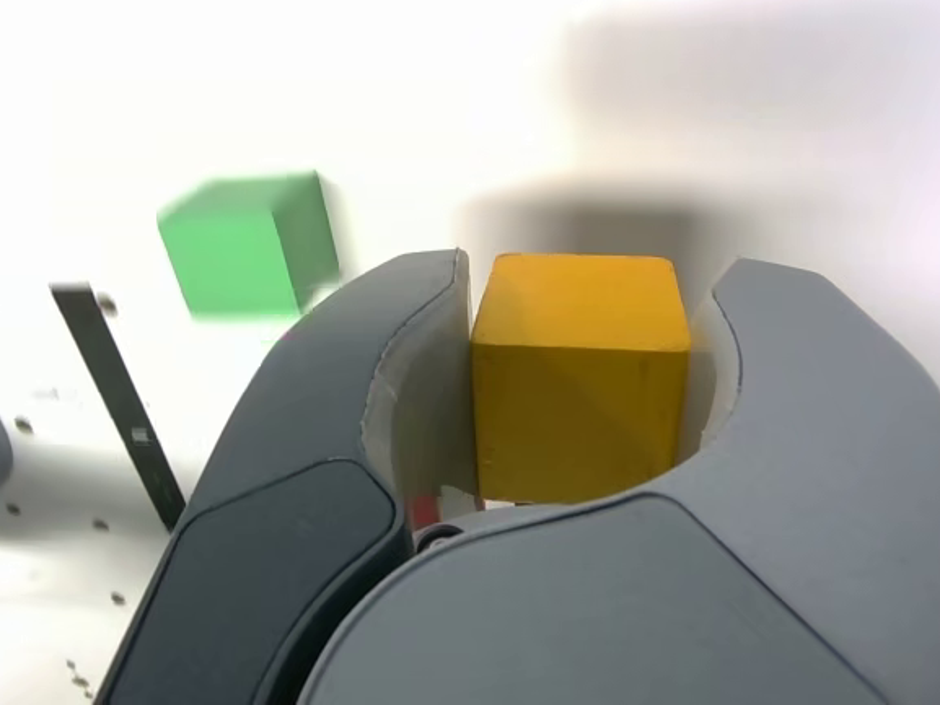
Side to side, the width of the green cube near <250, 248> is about 2.2 inches.
